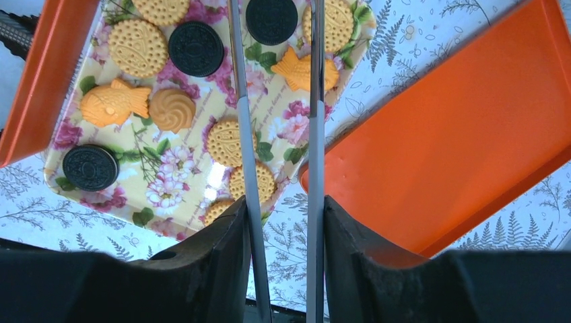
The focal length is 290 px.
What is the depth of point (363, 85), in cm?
30.4
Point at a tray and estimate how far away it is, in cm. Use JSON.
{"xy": [471, 134], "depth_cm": 34.0}
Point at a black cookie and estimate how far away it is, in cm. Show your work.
Pixel: (195, 42)
Opposite edges: (168, 49), (223, 49)
Apparent span = 223 - 168 = 55 px
Real span: about 4.6 cm
Depth = focal length * real span / apparent span = 290 * 4.6 / 55 = 24.3 cm
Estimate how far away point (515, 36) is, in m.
0.310
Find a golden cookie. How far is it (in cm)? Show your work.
Pixel: (137, 42)
Opposite edges: (138, 19), (138, 77)
Apparent span = 77 - 19 = 58 px
Real span: about 4.7 cm
Depth = focal length * real span / apparent span = 290 * 4.7 / 58 = 23.5 cm
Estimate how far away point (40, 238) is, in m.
0.303
